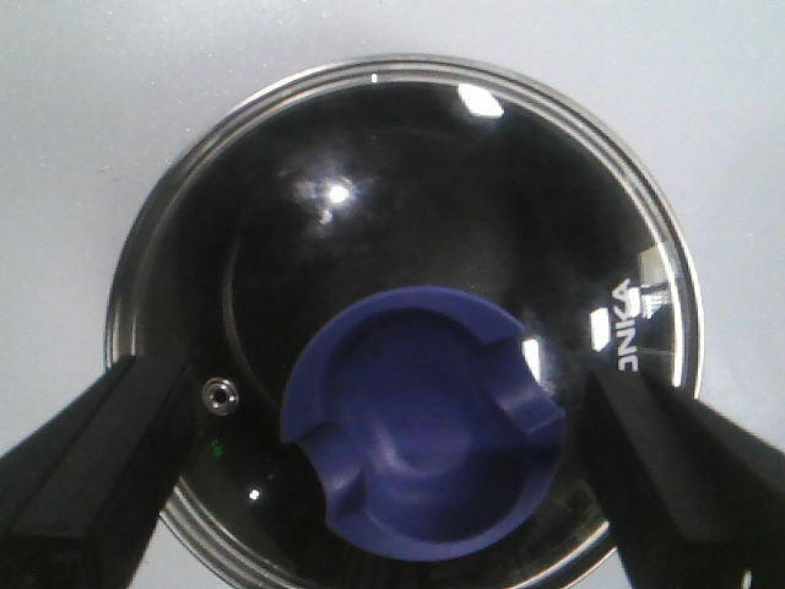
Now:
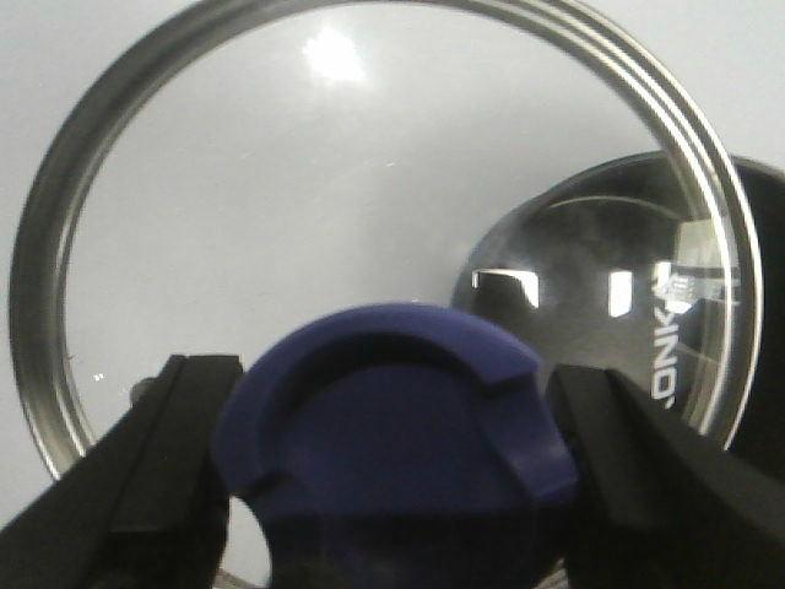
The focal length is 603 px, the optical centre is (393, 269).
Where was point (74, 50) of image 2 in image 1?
out of view
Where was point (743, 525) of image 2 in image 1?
on the gripper
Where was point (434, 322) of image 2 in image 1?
moved
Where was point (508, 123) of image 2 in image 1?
[244, 29]
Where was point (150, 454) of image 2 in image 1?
on the gripper
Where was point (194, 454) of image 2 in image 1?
on the gripper
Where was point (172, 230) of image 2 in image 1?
out of view
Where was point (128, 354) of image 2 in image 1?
out of view
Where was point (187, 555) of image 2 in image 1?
on the gripper
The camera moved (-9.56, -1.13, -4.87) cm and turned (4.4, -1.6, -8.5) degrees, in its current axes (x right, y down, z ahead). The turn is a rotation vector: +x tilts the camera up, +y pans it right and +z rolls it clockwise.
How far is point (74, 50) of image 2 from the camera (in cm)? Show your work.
Match in image 1: out of view, so can't triangulate
Estimated depth: about 29.6 cm
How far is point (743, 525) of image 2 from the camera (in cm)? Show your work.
Match in image 1: it moves with the camera, so can't triangulate
Estimated depth: about 7.1 cm
